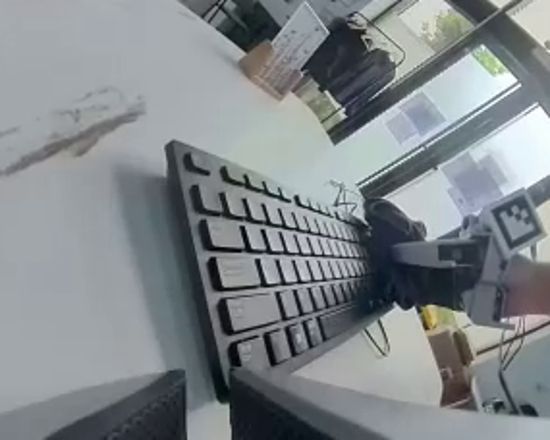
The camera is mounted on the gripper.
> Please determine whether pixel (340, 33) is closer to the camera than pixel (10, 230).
nope
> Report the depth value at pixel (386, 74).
about 2.74 m
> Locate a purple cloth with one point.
This photo doesn't show any purple cloth.
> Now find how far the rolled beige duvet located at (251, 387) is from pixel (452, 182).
This image doesn't seem to have a rolled beige duvet in it.
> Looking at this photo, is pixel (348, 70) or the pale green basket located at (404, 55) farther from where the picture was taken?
This photo doesn't show any pale green basket.
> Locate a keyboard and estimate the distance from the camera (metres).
(271, 267), 0.16 m
